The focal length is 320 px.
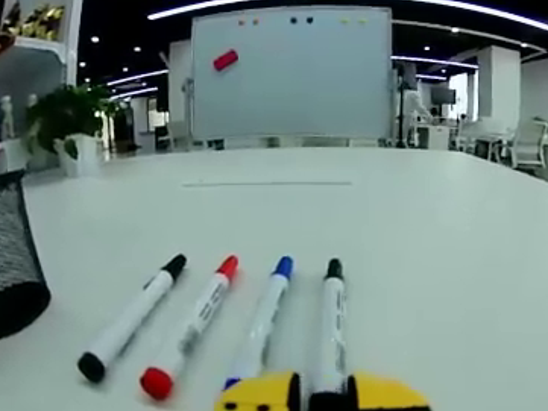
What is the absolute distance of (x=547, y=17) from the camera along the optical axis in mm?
2768

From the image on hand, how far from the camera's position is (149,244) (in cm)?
30.4

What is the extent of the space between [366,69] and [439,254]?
3.904 feet

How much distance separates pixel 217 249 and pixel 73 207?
1.230ft

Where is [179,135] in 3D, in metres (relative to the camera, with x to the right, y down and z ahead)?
(-1.196, -0.870, 3.828)

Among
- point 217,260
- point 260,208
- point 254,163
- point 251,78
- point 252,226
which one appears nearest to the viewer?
point 217,260

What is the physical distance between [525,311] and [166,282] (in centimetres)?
23.6

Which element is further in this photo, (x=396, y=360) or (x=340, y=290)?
(x=340, y=290)

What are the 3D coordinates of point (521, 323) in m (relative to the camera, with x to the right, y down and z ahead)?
(0.142, 0.070, 0.136)

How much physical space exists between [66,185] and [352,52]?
1.17 meters

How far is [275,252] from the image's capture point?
269mm

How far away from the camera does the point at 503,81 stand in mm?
4757

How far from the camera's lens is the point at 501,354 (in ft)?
0.39

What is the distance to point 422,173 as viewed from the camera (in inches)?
22.76

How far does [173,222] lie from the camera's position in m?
0.36

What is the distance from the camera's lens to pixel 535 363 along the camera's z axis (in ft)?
0.34

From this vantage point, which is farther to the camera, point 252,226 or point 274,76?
point 274,76

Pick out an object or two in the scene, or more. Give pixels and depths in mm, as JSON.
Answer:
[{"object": "whiteboard", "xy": [290, 72], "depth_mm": 1290}]
